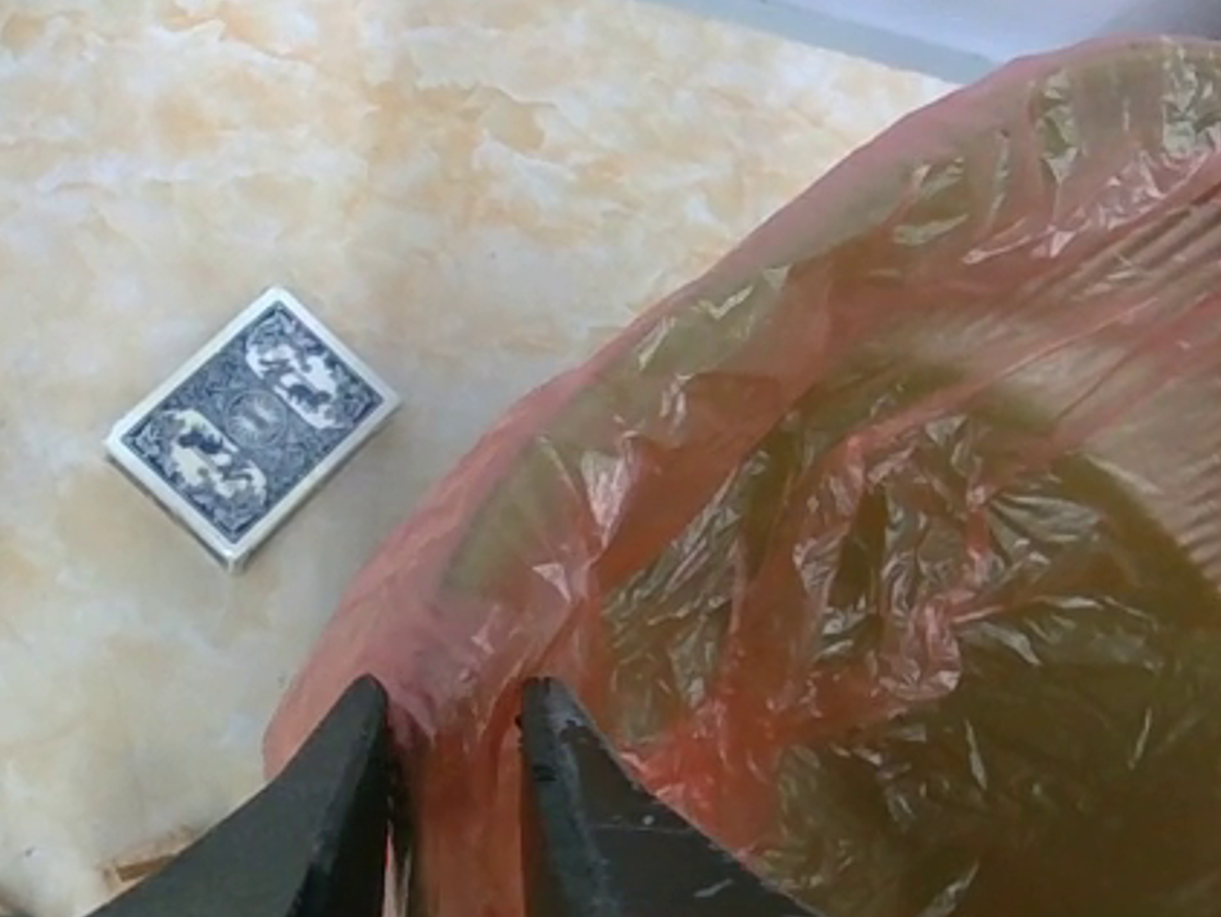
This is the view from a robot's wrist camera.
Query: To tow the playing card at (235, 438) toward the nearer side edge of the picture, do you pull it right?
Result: no
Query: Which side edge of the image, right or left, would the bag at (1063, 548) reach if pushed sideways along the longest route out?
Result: left
